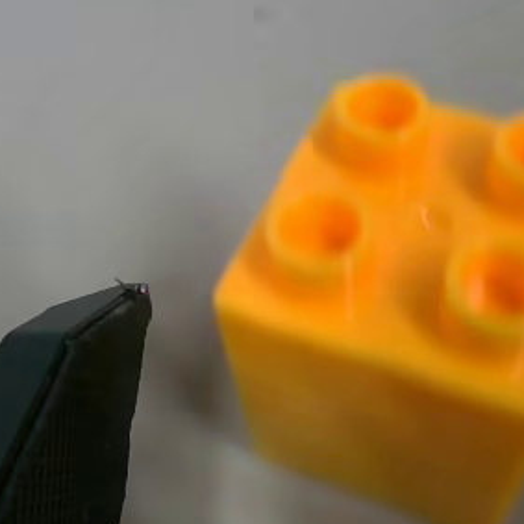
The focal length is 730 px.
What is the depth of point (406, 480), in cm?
7.8
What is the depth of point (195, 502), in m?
0.090
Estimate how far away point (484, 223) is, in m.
0.073
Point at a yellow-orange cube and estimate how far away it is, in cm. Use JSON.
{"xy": [424, 302], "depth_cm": 6.8}
